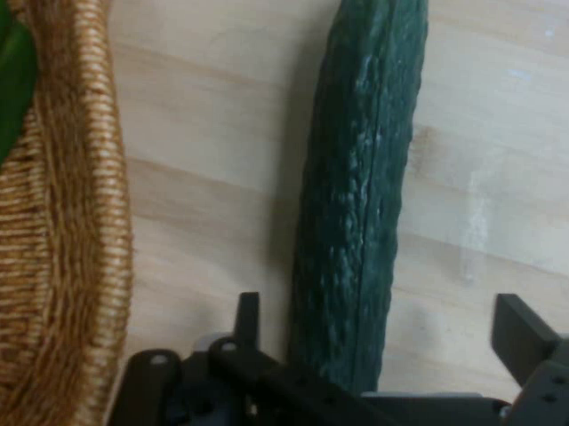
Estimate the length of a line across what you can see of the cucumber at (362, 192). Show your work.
Real span ~ 3.7 cm
Edge pixels: (303, 184), (400, 198)
Apparent span = sqrt((400 - 303)**2 + (198 - 184)**2) = 98 px
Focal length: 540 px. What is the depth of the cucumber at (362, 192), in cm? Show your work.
Distance from the camera = focal length * real span / apparent span = 540 * 3.7 / 98 = 20.4 cm
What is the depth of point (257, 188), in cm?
23.0
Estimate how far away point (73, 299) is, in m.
0.21
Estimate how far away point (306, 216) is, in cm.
20.4
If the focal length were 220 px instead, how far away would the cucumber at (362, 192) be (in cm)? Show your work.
Distance from the camera = focal length * real span / apparent span = 220 * 3.7 / 98 = 8.3 cm
